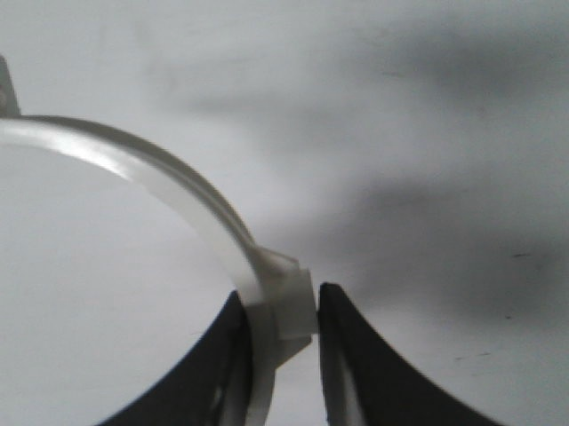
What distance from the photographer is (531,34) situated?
0.173 meters

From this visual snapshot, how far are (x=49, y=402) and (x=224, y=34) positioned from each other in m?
0.208

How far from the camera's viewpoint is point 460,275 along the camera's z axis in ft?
0.643

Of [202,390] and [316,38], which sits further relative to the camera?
[316,38]

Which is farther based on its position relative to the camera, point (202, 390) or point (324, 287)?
point (324, 287)

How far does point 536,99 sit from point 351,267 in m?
0.103

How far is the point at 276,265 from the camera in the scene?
10.7cm

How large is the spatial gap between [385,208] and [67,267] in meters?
0.155

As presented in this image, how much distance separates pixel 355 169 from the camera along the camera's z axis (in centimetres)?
19.1

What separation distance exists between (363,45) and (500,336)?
0.468 ft

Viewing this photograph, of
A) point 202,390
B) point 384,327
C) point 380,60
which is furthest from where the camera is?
point 384,327

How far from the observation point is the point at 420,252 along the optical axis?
0.642 ft

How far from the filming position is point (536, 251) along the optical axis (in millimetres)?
190

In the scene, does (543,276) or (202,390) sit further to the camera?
(543,276)

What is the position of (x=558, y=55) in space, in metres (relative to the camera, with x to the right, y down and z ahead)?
(0.109, -0.058, 0.174)

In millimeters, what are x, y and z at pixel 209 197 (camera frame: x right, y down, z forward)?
(-17, -1, 103)

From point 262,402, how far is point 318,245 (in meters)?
0.124

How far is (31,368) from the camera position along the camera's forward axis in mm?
230

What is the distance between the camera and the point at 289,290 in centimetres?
10.6

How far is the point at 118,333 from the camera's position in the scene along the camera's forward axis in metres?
0.220

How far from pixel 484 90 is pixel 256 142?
3.79 inches

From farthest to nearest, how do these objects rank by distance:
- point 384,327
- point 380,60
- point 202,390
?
point 384,327 → point 380,60 → point 202,390

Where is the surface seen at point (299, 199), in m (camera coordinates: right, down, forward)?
(0.008, -0.002, 0.196)
